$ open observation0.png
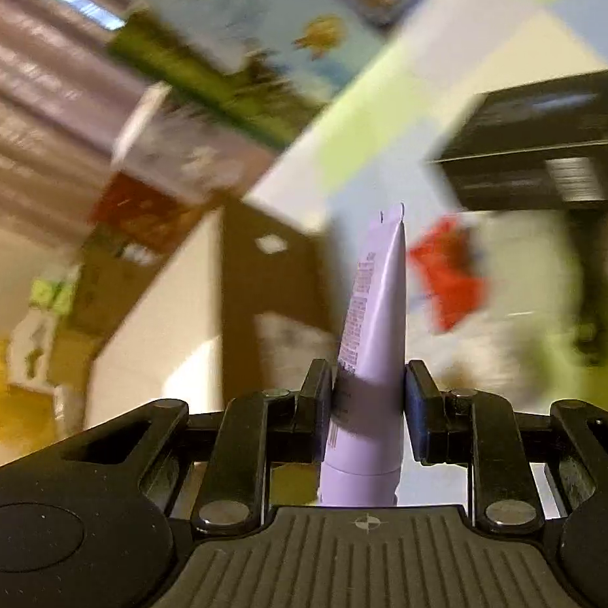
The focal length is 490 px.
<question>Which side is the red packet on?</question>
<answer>right</answer>
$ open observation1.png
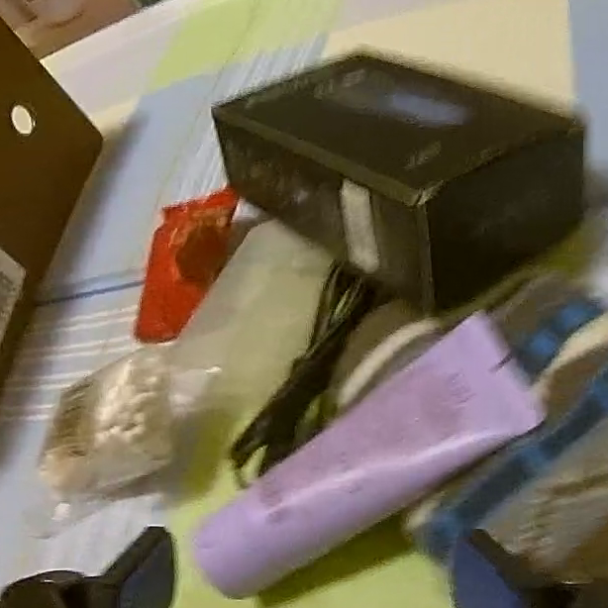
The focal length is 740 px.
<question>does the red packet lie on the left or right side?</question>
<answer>left</answer>
